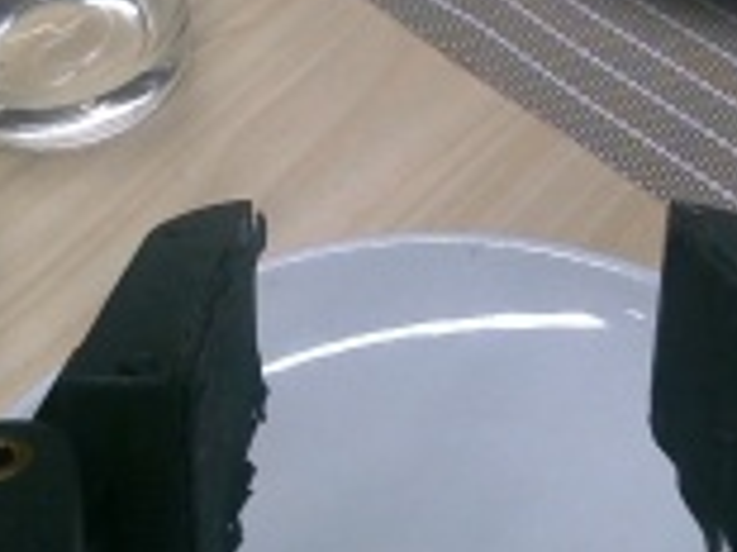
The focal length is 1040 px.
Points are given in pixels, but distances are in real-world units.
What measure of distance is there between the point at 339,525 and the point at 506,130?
0.107 m

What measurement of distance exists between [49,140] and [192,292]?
166 mm

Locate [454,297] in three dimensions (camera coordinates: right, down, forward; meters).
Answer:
(0.017, 0.004, 0.204)

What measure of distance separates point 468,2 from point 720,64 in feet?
0.220

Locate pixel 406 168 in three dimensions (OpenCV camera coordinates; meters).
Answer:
(0.009, -0.025, 0.243)

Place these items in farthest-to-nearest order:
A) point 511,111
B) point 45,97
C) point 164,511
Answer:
1. point 511,111
2. point 45,97
3. point 164,511

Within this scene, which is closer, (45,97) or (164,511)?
(164,511)

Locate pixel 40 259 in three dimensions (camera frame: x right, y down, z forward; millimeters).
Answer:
(-73, -4, 229)

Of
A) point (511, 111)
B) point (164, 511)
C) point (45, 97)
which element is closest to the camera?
point (164, 511)

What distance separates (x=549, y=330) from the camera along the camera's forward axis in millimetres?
203

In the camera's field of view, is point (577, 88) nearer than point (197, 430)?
No

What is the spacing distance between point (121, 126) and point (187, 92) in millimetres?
20

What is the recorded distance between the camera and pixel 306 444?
7.77 inches

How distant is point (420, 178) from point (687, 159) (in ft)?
0.212

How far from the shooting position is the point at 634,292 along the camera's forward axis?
0.201 meters

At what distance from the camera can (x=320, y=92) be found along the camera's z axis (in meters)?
0.255

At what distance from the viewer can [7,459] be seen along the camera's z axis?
0.072 m

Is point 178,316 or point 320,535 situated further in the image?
point 320,535

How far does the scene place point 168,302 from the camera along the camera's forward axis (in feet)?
0.286

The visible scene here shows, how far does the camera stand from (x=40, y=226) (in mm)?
233

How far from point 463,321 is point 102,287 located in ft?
0.262

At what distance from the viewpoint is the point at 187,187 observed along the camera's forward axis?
0.784ft

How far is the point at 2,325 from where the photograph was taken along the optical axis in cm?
22.0
